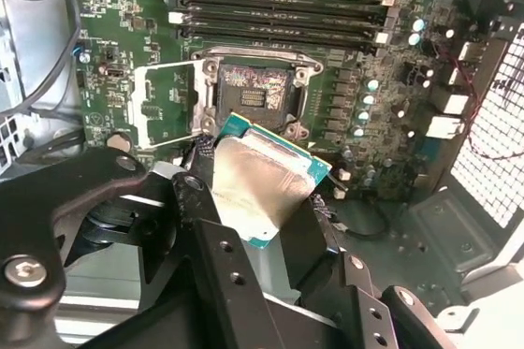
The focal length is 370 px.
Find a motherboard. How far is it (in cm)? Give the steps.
Position in the image: (337, 69)
Edges: (80, 92), (464, 92)
Size in the image = 464 - 80 = 384 px
True size ≈ 29.9 cm
Depth = focal length * true size / size in the image = 370 * 29.9 / 384 = 28.8 cm
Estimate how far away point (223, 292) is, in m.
0.072
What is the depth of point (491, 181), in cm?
25.2
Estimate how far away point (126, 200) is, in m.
0.100
